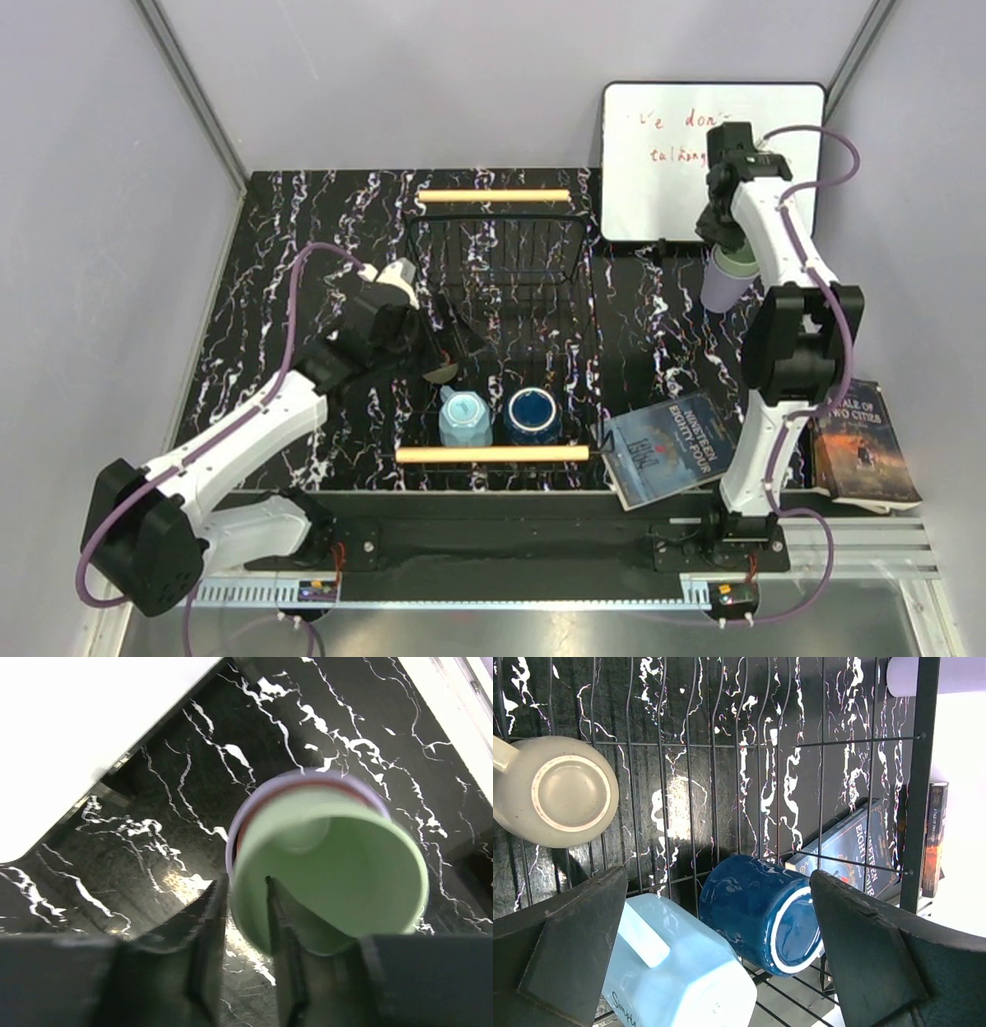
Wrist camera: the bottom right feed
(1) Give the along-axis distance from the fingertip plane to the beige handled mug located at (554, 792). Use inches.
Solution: Approximately 1.5 in.
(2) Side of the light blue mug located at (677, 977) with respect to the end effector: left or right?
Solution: For the light blue mug located at (677, 977), it's left.
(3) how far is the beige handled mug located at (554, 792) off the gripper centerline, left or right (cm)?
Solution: From here, 8.4 cm to the left.
